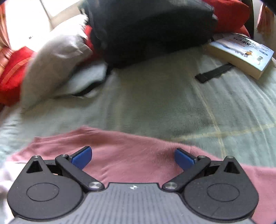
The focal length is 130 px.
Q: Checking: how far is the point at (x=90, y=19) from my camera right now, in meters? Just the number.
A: 0.250
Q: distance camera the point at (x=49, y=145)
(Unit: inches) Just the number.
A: 9.3
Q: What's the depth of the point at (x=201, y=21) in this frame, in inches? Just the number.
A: 7.9
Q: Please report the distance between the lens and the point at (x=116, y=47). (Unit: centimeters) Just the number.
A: 25.1
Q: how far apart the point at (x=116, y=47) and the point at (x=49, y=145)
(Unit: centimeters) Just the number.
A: 26.5
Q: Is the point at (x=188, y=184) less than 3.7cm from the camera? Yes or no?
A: No.
